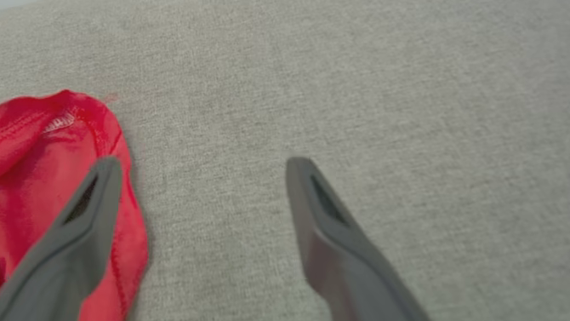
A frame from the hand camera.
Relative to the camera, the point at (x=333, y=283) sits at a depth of 8 cm.
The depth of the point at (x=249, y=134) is 20 cm.
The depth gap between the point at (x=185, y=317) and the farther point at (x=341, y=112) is 6 cm.
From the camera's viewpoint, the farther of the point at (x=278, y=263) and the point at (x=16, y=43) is the point at (x=16, y=43).
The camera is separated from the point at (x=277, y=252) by 17 cm.
